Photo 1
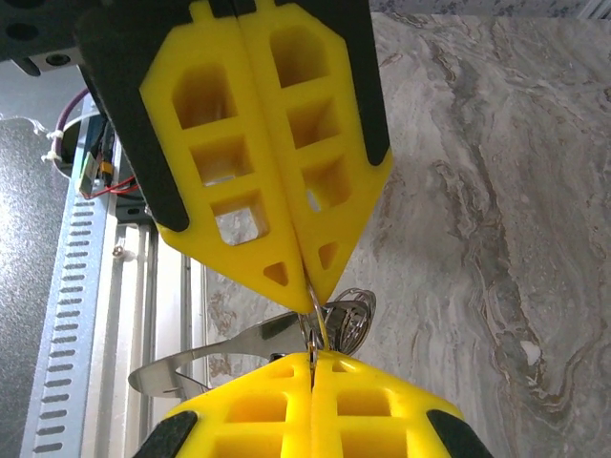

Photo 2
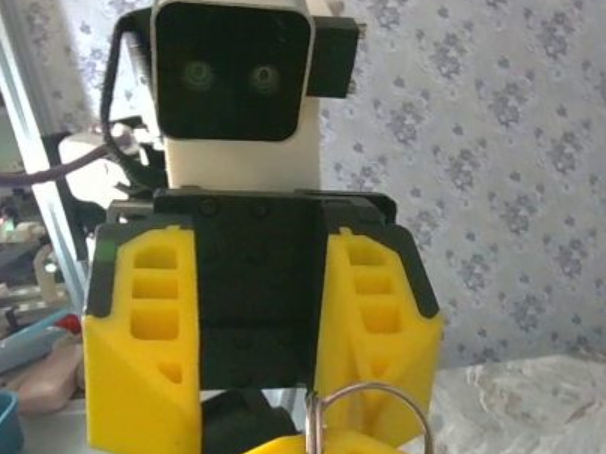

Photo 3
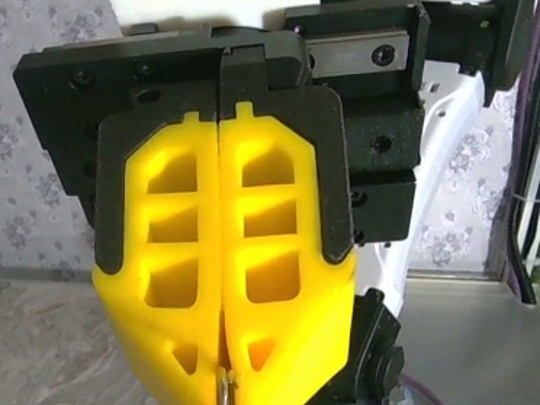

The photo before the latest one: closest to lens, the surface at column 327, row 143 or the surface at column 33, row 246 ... the surface at column 327, row 143
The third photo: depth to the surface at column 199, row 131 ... 5 inches
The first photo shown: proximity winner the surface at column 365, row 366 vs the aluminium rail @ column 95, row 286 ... the surface at column 365, row 366
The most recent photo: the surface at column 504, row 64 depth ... 18 inches
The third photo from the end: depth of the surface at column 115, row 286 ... 13 inches
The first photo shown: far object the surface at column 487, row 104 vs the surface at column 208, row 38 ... the surface at column 487, row 104
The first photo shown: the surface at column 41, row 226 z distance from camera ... 14 inches
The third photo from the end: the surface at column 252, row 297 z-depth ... 13 inches
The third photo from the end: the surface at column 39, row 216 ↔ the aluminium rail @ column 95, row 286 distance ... 4 inches
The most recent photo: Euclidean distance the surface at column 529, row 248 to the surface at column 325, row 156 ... 27 inches
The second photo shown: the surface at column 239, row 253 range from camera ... 7 inches
